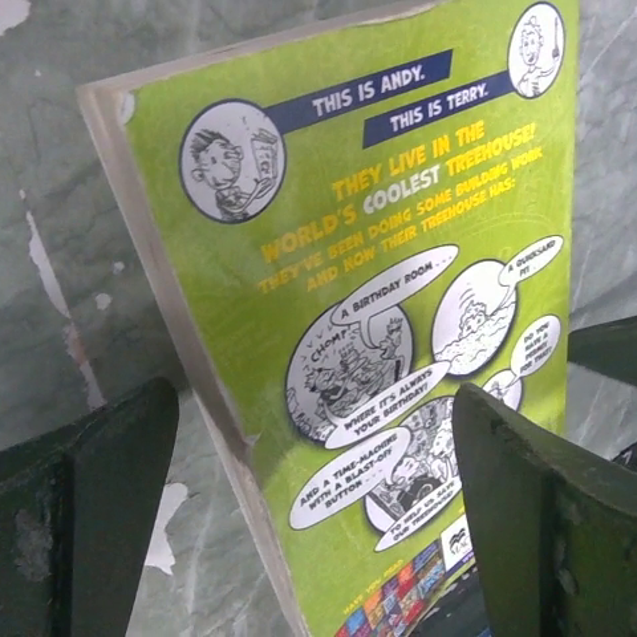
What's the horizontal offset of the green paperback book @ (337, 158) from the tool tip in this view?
Right by 0.7 cm
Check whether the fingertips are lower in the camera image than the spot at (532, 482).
No
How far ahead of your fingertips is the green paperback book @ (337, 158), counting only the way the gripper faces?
2.6 cm
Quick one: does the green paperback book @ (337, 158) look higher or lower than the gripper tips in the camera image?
Higher
